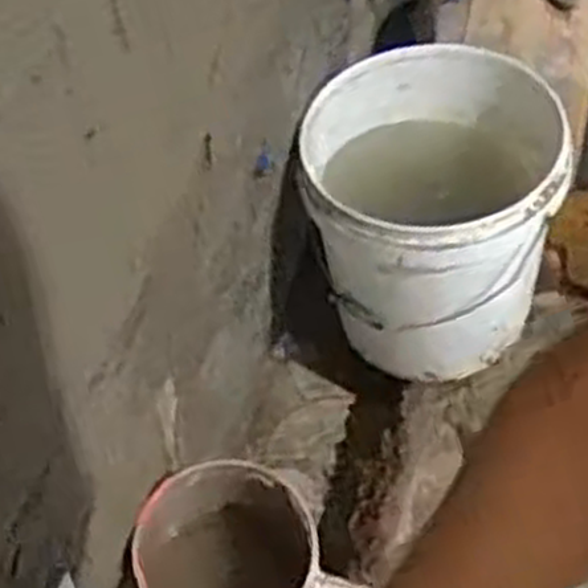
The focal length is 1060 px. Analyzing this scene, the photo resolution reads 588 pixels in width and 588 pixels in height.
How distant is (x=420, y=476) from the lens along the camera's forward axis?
1.30 metres

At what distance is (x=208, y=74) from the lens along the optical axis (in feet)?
2.71

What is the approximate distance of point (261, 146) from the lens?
1.03 meters

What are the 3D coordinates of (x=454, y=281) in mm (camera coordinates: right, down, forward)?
(177, -14, 1169)

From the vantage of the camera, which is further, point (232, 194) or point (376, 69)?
point (376, 69)

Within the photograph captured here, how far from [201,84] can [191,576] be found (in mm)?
528

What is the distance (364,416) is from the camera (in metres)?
1.43

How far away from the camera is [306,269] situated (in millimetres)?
1570

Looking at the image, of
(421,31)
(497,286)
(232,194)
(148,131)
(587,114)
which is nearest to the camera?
(148,131)

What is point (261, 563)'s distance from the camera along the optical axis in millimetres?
1124

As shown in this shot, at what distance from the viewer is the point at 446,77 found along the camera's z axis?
4.197 feet

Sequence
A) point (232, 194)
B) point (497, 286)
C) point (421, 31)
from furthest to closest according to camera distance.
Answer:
point (421, 31) > point (497, 286) > point (232, 194)

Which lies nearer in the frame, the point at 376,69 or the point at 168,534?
the point at 168,534

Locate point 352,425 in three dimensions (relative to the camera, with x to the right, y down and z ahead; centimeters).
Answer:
(7.9, 17.7, 142.1)

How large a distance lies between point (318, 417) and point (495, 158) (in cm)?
42.1

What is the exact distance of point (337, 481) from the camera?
4.567ft

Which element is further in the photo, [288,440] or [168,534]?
[288,440]

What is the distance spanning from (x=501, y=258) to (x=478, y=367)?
225mm

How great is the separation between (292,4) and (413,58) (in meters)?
0.28

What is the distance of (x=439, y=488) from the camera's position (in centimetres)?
130.2

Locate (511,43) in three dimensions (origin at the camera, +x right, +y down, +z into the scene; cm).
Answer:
(28.3, -32.5, 138.3)

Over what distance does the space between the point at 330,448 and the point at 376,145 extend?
1.354ft

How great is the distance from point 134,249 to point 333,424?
2.257ft
